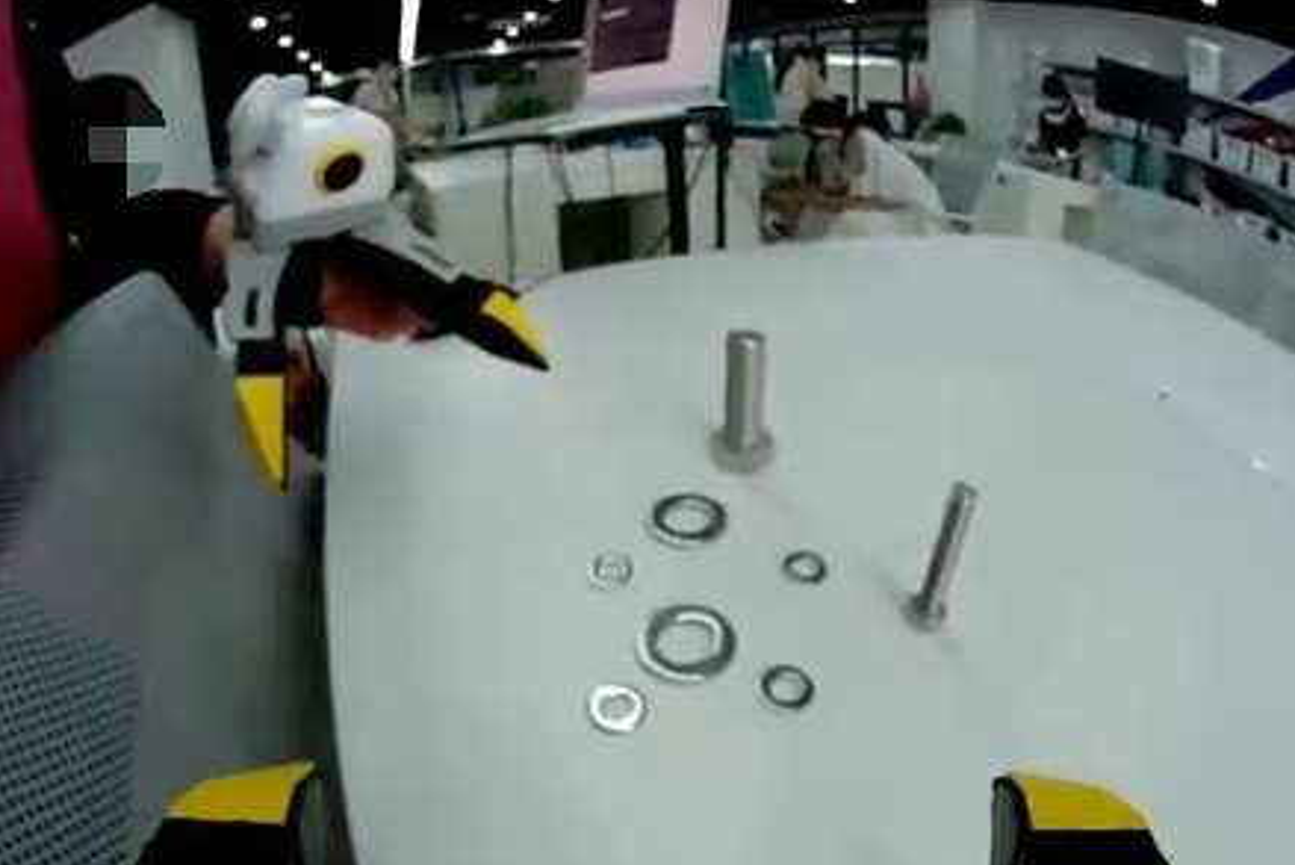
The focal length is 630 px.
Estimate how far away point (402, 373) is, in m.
0.447
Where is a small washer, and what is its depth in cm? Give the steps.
Location: (685, 518)
Endpoints: (650, 519), (727, 519)
Span in pixels = 727 - 650 = 77 px
Physical span ≈ 3.4 cm
Distance = focal length * physical span / span in pixels = 630 * 3.4 / 77 = 27.8 cm
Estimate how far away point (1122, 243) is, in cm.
243.8
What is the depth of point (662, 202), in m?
1.878
